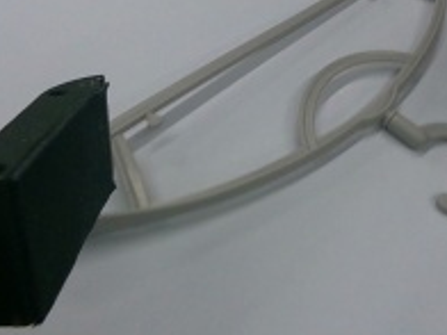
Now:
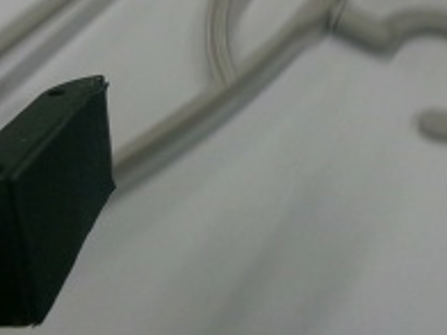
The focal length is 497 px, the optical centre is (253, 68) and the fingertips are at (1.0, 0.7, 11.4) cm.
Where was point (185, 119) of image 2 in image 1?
[275, 171]
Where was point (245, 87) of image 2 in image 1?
[320, 155]
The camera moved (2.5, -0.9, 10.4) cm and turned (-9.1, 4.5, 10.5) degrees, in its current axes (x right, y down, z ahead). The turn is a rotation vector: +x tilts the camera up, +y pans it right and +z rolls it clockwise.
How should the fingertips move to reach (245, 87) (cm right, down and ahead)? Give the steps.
In image 1: (320, 155)
Lens distortion: small
With the camera's turn undone = (320, 155) rotated by (9.1, -4.5, -10.5) degrees = (287, 65)
Shift in x = 287 - 245 = 42 px
Pixels from centre = 287 - 253 = 34 px
Depth = (focal length × move right - pixels from centre × move ahead) / shift = (497 × 2.5 - 34 × 10.4) / 42 = (1242.5 - 353.6) / 42 = 888.9 / 42 = 21.2 cm
Right of the camera = (x - centre x) × depth / focal length = (245 - 253) × 21.2 / 497 = -0.3 cm
Down from the camera = (y - centre y) × depth / focal length = (87 - 68) × 21.2 / 497 = 0.8 cm
From the fingertips = (right, down, depth) - fingertips = (-0.3, 0.8, 21.2) - (1.0, 0.7, 11.4) = (-1.3, 0.1, 9.8) cm
Between the fingers? no
